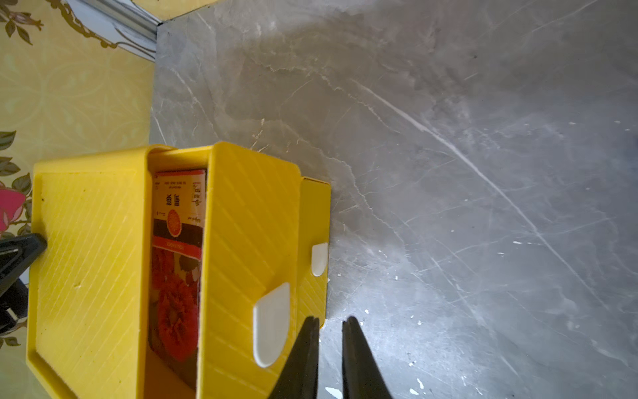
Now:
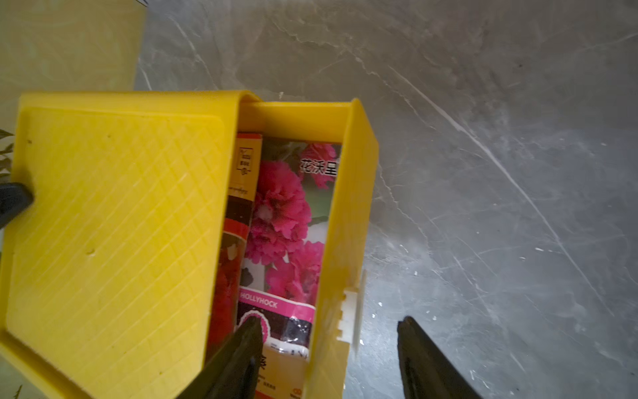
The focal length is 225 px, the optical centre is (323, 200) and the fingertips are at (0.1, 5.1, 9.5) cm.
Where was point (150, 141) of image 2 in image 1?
[106, 191]
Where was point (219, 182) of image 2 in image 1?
[141, 221]
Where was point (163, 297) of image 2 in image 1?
[119, 318]
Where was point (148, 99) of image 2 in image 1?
[102, 156]
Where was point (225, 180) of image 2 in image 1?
[142, 219]
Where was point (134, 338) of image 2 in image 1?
[104, 353]
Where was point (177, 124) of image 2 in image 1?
[119, 176]
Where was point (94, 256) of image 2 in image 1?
[81, 287]
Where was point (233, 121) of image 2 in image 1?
[142, 172]
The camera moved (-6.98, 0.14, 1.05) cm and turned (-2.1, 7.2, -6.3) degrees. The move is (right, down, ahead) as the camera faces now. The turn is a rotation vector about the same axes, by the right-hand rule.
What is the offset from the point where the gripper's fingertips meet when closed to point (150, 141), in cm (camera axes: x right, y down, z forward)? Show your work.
In image 1: (106, 191)
Lens distortion: small
Corrected for the turn = (106, 191) rotated by (2.1, -7.2, 6.3) degrees = (46, 152)
Disparity in x = 46 - 150 = -104 px
Pixels from centre = 46 - 323 = -277 px
Depth = (focal length × move right - pixels from centre × move ahead) / disparity = (225 × (-6.98) - (-277) × 1.05) / (-104) = (-1570.5 - (-290.85)) / (-104) = -1279.65 / (-104) = 12.3 cm
Right of the camera ≈ -9.6 cm
Down from the camera ≈ -3.0 cm
Offset = (right, down, depth) - fingertips = (-9.6, -3.0, 12.3) - (0.1, 5.1, 9.5) = (-9.7, -8.1, 2.8) cm
If I closed now, would that point be between the fingertips? no
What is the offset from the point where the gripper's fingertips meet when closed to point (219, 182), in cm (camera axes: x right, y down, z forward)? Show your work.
In image 1: (141, 221)
Lens distortion: small
Corrected for the turn = (141, 221) rotated by (2.1, -7.2, 6.3) degrees = (88, 191)
Disparity in x = 88 - 219 = -131 px
Pixels from centre = 88 - 323 = -235 px
Depth = (focal length × move right - pixels from centre × move ahead) / disparity = (225 × (-6.98) - (-235) × 1.05) / (-131) = (-1570.5 - (-246.75)) / (-131) = -1323.75 / (-131) = 10.1 cm
Right of the camera = (x - centre x) × depth / focal length = (219 - 323) × 10.1 / 225 = -4.7 cm
Down from the camera = (y - centre y) × depth / focal length = (182 - 200) × 10.1 / 225 = -0.8 cm
Offset = (right, down, depth) - fingertips = (-4.7, -0.8, 10.1) - (0.1, 5.1, 9.5) = (-4.8, -5.9, 0.6) cm
If I closed now, would that point be between the fingertips? no
